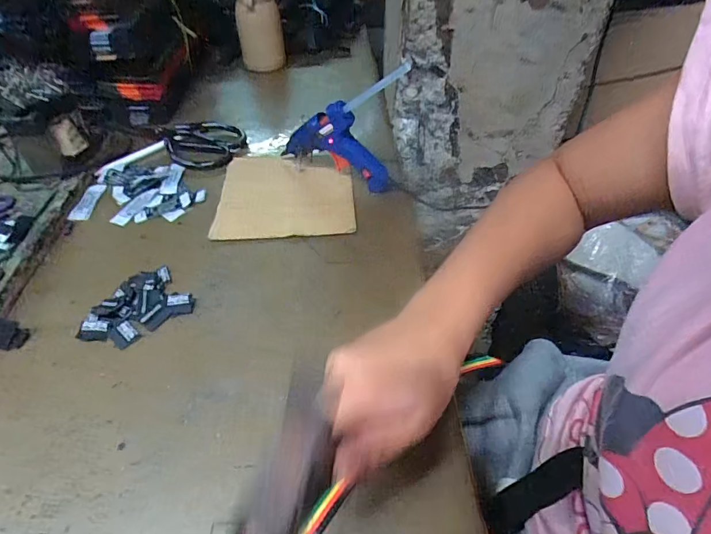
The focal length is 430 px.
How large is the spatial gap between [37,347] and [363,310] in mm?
279

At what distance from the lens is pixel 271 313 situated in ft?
1.27

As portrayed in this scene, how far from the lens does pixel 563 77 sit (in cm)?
49.2

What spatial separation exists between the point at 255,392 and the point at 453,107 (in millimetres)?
397

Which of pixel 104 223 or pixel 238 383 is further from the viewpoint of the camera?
pixel 104 223

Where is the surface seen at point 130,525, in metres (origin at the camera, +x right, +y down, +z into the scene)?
(-0.141, 0.162, 0.268)

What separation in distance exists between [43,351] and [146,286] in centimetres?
9.4

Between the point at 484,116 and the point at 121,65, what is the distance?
51.3cm

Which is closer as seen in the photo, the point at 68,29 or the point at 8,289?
the point at 8,289

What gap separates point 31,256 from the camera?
42.5cm

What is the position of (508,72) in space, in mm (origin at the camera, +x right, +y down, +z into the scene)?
(174, -220, 485)

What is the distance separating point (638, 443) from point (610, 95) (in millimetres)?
578

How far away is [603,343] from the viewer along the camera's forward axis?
72.3cm

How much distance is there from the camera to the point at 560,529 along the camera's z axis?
1.087 ft

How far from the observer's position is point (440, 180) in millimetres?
591

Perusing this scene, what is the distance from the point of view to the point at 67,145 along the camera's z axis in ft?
1.66

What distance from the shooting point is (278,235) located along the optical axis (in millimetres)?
460

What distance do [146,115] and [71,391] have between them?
17.54 inches

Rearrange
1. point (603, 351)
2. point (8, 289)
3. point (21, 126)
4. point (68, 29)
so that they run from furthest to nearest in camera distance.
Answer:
point (603, 351)
point (68, 29)
point (21, 126)
point (8, 289)

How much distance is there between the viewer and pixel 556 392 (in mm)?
458

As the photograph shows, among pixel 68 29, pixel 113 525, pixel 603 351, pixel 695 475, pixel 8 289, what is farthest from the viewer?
pixel 603 351

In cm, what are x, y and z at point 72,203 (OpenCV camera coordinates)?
(-32.8, -7.4, 49.4)

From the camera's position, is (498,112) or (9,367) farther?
(498,112)
